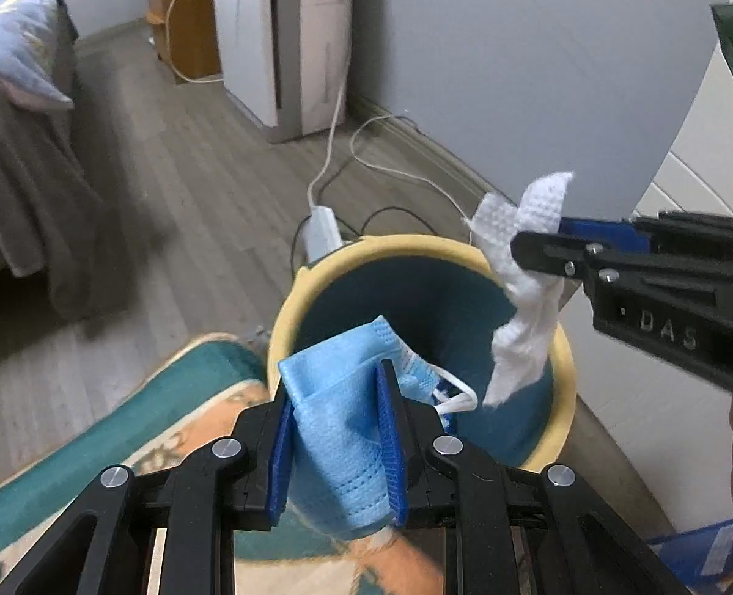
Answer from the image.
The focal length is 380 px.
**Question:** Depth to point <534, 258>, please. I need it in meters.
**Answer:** It's about 0.155 m away.

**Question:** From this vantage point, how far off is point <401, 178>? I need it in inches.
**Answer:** I'd say 33.3 in.

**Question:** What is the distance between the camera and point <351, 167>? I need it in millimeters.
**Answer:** The depth is 856 mm.

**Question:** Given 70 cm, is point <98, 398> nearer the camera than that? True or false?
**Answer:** True

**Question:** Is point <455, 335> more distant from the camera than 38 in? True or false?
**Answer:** False

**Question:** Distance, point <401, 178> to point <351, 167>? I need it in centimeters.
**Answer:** It's about 12.1 cm.

